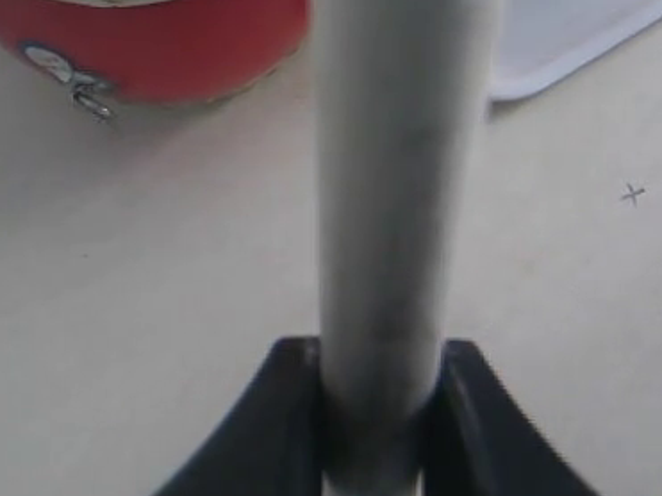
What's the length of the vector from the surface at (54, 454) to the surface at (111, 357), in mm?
The distance is about 35mm.

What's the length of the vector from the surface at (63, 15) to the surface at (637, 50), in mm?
The distance is about 219mm.

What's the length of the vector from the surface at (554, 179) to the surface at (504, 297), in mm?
The distance is about 49mm.

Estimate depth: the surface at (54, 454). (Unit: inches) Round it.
Approximately 12in.

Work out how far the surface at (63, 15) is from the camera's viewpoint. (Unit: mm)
The surface at (63, 15) sits about 218mm away.

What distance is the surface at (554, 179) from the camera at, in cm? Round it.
It's roughly 32cm from the lens.

